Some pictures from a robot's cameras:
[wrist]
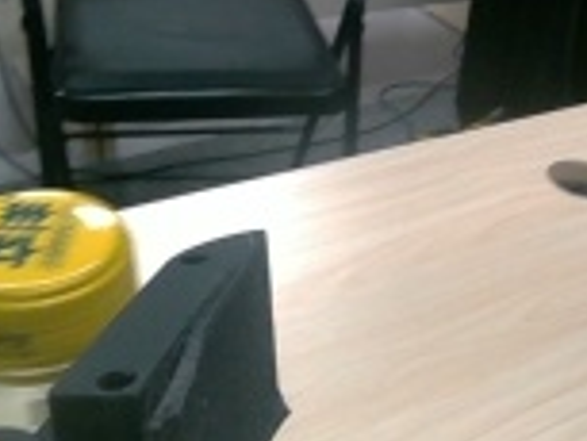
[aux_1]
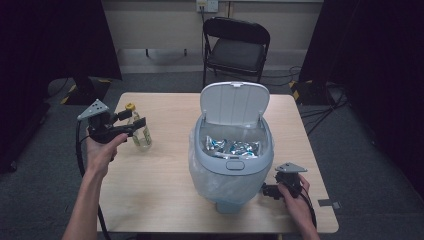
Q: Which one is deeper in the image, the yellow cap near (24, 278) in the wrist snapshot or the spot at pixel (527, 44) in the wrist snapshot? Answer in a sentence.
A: I'd go with the spot at pixel (527, 44) in the wrist snapshot.
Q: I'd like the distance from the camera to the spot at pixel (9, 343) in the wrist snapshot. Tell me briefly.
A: Estimated at 0.120 meters.
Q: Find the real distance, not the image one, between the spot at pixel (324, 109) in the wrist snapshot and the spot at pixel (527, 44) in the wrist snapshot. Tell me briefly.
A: About 0.643 meters, straight-line.
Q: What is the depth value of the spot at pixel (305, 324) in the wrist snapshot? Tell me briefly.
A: 0.421 meters, roughly.
